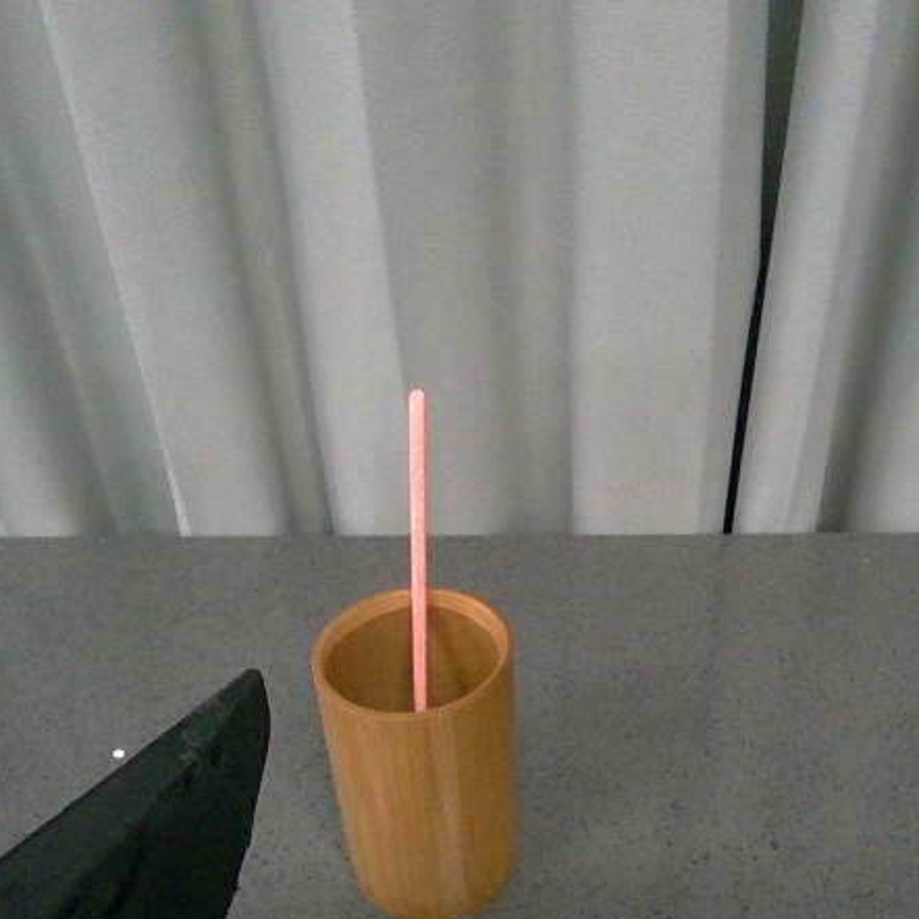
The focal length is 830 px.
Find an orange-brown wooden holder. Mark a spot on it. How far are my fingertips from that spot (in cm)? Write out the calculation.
Where the fingertips would meet: at (590, 695), depth ~ 10.0 cm
Orange-brown wooden holder: at (425, 780), depth ~ 31.7 cm
Forward = object depth - fingertip depth = 31.7 - 10.0 = 21.7 cm
Right of the fingertips ~ -4.6 cm
Down from the fingertips ~ 8.2 cm
Straight-line distance = sqrt(forward**2 + right**2 + down**2) = sqrt(21.7**2 + (-4.6)**2 + 8.2**2) = 23.6 cm
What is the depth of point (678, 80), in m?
0.481
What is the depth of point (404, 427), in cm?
59.9
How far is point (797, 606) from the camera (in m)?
0.569
